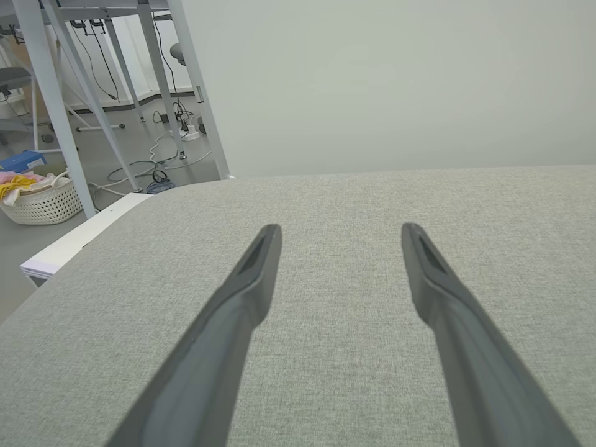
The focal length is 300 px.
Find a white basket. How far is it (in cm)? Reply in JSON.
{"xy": [48, 205], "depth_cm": 107.1}
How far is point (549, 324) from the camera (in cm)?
20.7
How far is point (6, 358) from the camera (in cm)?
23.4
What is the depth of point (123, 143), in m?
1.933
